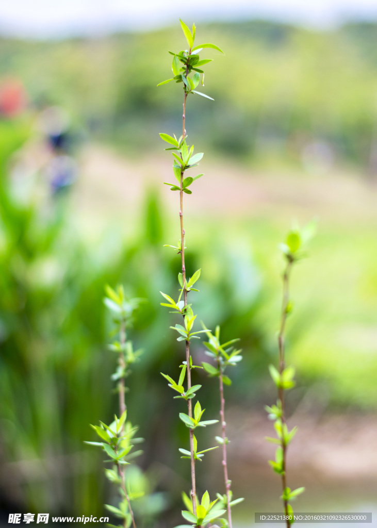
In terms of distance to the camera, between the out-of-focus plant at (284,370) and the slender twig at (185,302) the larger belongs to the out-of-focus plant.
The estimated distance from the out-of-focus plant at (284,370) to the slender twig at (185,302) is 6.3 inches.
